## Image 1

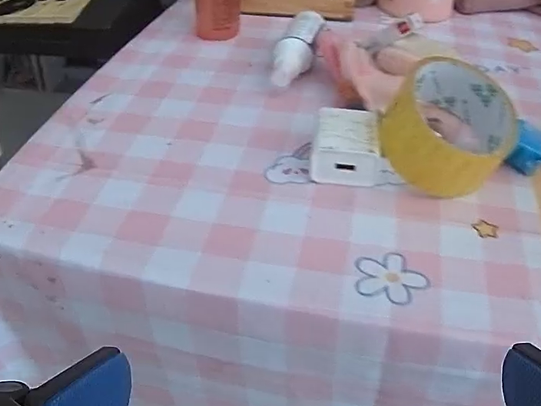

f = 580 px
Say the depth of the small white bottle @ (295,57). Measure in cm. Approximately 44.9 cm.
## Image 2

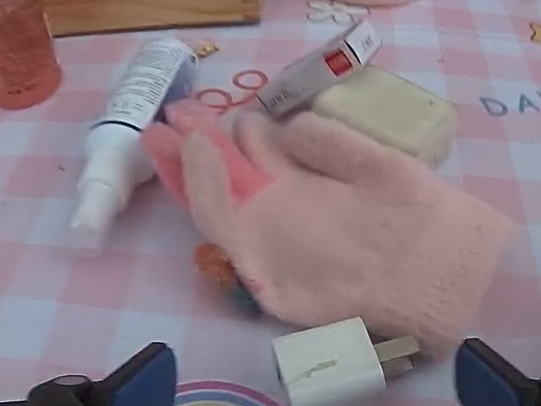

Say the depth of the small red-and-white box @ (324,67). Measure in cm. Approximately 24.1 cm.
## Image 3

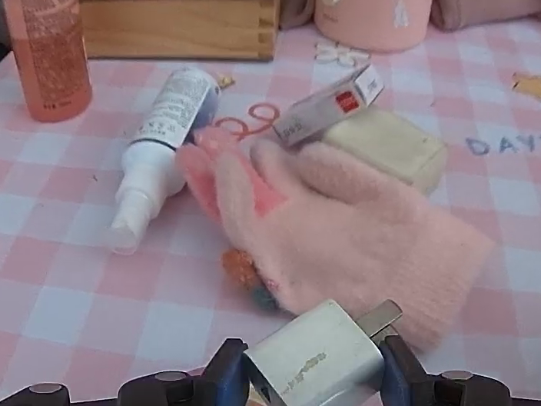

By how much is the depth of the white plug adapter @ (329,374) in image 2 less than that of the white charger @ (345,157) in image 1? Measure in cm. 19.5 cm.
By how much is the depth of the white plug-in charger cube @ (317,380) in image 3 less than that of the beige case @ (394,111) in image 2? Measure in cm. 10.3 cm.
